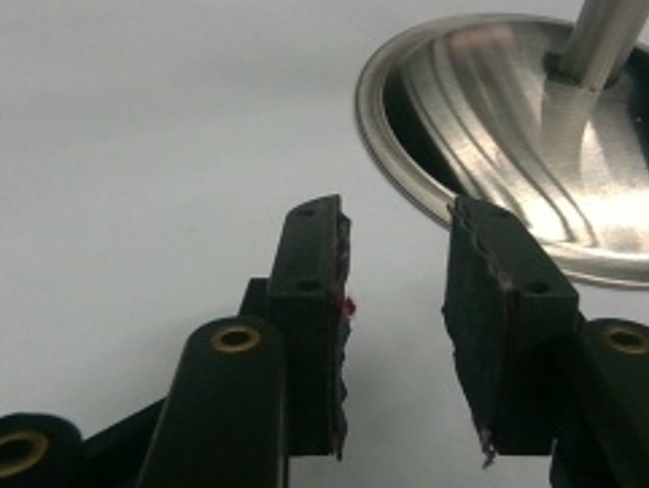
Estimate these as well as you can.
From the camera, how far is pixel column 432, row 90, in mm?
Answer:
199
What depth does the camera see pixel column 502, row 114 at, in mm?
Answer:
190
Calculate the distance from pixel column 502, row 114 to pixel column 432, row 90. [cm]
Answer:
2.6
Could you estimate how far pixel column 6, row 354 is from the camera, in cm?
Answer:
13.3
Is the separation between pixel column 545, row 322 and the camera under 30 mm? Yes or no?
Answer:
No
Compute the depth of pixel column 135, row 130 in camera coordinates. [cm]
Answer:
18.7
